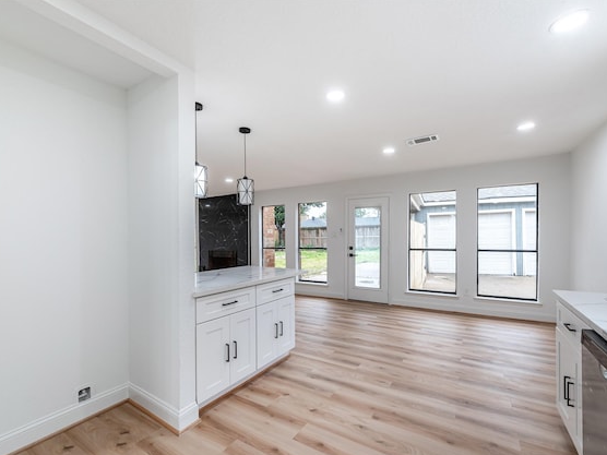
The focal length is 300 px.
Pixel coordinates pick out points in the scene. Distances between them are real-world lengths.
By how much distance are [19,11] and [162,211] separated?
4.02ft

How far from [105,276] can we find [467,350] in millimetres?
3632

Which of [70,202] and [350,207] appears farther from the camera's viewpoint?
[350,207]

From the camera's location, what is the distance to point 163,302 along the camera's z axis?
2.08m

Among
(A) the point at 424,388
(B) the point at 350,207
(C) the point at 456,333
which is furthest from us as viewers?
(B) the point at 350,207

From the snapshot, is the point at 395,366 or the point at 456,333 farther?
the point at 456,333

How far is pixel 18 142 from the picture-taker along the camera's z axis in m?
1.84

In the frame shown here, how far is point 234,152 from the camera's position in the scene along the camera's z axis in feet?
13.5

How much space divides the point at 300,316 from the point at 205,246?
318 cm

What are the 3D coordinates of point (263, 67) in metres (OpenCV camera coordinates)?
(-0.27, -1.09, 2.03)

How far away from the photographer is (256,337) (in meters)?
2.69

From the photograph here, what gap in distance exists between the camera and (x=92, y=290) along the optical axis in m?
2.17

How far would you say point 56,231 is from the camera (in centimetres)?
200

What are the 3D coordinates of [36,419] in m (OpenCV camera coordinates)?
(-1.69, 1.22, 1.88)

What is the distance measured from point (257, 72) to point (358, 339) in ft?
10.2

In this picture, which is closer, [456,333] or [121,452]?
[121,452]

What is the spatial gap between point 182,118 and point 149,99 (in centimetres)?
42

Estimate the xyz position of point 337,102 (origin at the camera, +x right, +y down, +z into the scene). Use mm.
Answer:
(295, -1070, 2531)

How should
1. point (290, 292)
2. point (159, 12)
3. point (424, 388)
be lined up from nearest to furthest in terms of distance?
point (159, 12) → point (424, 388) → point (290, 292)

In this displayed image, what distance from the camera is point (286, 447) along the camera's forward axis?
5.98ft

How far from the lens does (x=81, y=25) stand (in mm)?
1545

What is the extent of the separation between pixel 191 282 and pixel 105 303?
0.73 m

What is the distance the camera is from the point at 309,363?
3018 mm
